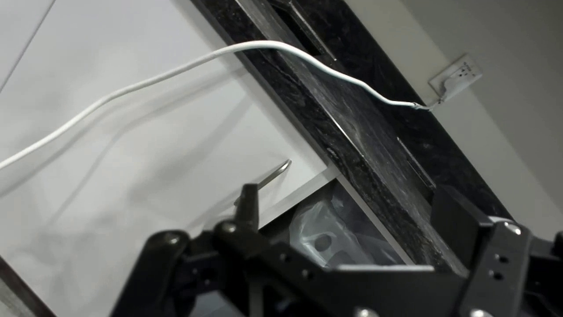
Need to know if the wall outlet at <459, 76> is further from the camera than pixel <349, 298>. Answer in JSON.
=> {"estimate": true}
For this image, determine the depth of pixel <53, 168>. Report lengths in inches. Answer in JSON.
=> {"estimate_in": 23.0}
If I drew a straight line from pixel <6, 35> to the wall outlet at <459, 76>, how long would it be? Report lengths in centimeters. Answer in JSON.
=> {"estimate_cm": 103.0}
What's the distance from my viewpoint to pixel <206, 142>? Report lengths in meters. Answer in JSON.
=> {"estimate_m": 0.486}
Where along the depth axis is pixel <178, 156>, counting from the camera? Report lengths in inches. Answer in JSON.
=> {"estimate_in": 19.9}
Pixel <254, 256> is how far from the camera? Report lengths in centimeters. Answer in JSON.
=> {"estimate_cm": 9.2}
